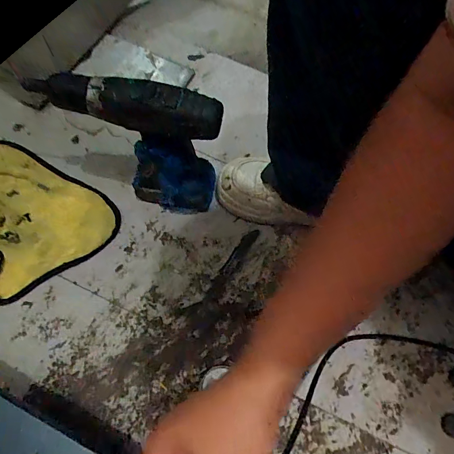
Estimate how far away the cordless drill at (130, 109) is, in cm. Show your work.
Edges: (20, 83), (221, 126)
True size: about 26.6 cm
Apparent size = sqrt((221 - 20)^2 + (126 - 83)^2) = 206 px
Focal length: about 360 px
Distance = focal length * true size / apparent size = 360 * 26.6 / 206 = 46.5 cm
